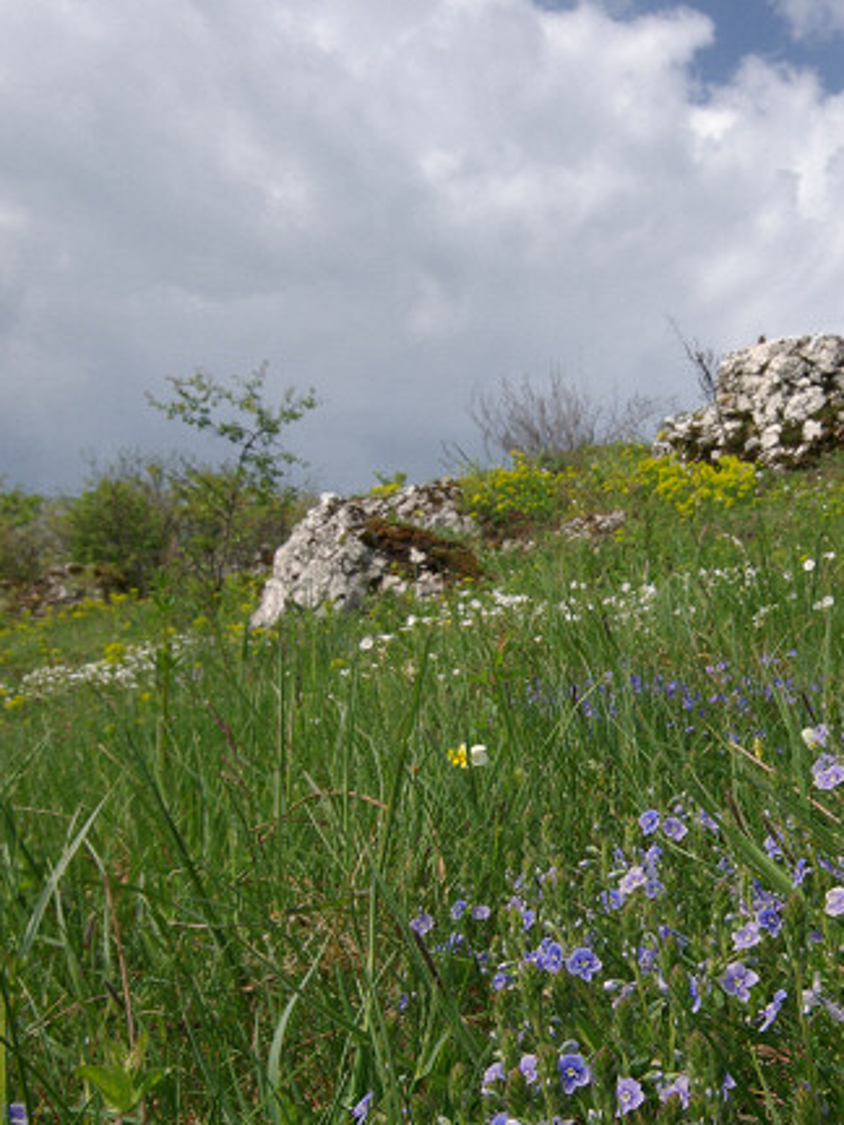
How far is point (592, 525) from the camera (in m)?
6.608
